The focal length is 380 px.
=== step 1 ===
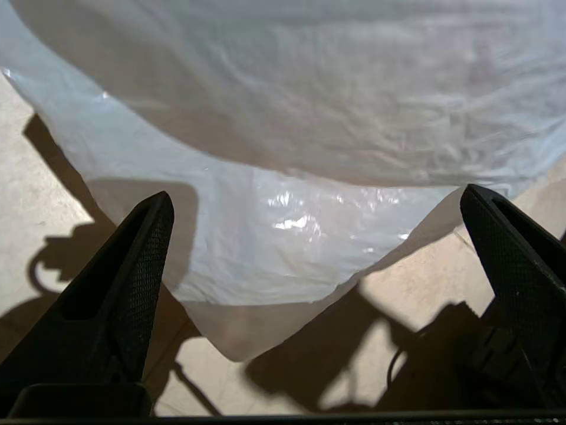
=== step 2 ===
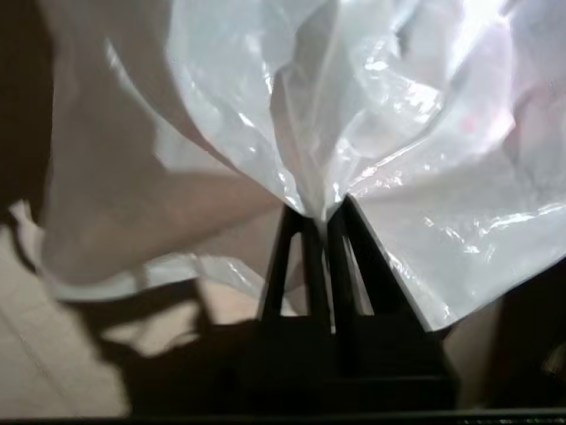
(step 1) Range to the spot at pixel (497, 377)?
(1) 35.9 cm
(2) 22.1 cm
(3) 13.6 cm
(1)
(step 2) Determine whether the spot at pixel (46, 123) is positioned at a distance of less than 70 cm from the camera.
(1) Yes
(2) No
(1)
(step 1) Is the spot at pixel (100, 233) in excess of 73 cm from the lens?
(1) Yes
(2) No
(2)
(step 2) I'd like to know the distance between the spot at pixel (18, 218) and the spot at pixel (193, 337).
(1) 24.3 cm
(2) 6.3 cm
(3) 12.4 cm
(1)
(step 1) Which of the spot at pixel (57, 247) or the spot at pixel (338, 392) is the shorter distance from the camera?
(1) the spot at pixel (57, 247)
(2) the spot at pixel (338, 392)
(1)
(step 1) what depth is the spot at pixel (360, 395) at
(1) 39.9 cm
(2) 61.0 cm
(1)
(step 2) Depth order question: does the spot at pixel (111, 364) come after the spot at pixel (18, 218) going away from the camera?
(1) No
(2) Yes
(2)
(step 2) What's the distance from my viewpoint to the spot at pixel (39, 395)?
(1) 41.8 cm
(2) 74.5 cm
(1)
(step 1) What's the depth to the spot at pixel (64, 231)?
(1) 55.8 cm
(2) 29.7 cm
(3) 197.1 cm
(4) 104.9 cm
(2)
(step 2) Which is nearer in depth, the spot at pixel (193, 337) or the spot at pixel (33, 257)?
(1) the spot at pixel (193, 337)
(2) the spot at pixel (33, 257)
(2)
